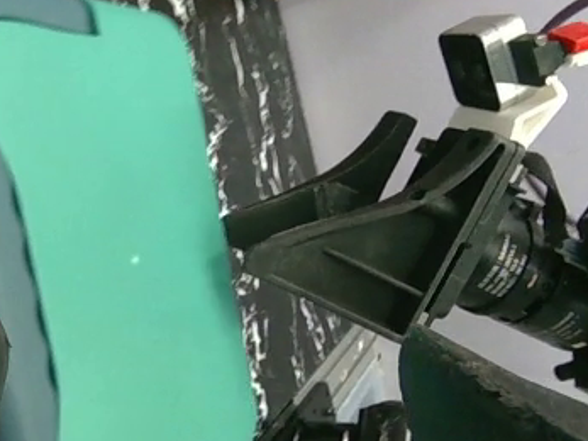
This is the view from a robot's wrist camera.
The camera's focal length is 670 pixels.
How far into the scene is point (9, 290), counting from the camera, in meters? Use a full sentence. The camera sees point (9, 290) at a depth of 0.192 m.
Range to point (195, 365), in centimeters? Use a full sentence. Point (195, 365) sits 27.6 cm from the camera.
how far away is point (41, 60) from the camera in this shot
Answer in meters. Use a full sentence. From where the picture was taken, point (41, 60) is about 0.219 m away.
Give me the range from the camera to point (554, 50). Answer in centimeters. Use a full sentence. Point (554, 50) is at a depth of 32.7 cm.
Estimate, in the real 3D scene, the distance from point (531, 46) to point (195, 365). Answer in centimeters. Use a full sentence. Point (531, 46) and point (195, 365) are 21.0 cm apart.
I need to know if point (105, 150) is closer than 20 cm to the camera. No
